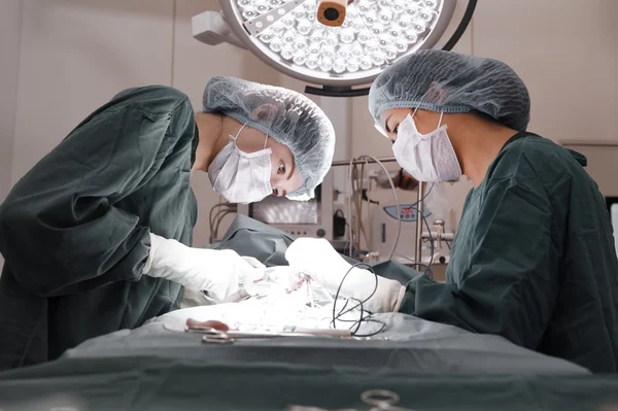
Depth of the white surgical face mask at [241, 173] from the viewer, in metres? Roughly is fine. Its depth is about 1.47 metres.
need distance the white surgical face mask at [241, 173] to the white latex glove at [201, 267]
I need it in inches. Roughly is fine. Estimated: 10 inches.
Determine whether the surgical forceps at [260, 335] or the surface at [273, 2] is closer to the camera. The closer one is the surgical forceps at [260, 335].
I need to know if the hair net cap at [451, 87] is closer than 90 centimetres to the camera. no
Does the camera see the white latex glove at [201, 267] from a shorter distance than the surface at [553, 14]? yes
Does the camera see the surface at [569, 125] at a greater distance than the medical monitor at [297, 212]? yes
